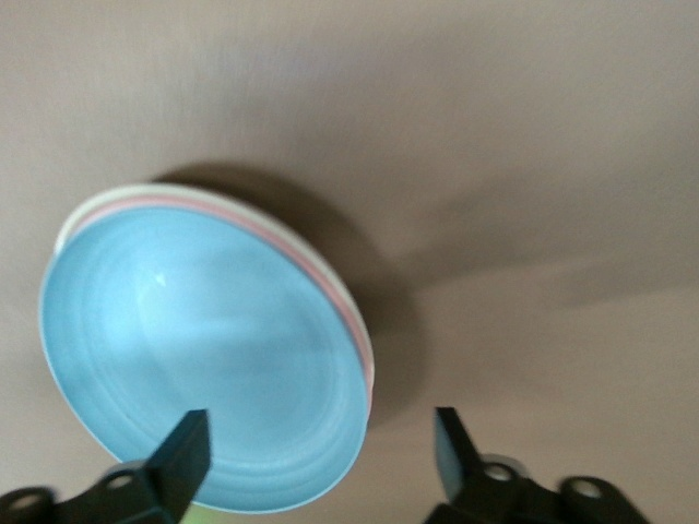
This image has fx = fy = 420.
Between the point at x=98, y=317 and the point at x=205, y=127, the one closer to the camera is the point at x=205, y=127.
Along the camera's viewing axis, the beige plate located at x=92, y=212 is 21.1 centimetres out.
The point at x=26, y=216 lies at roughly 26.0 centimetres from the camera.
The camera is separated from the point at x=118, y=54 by 19.2 centimetres.
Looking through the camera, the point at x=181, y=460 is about 12.5 centimetres away.
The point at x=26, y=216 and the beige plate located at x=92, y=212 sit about 8.8 centimetres from each other.
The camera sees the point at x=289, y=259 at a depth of 19.4 centimetres.
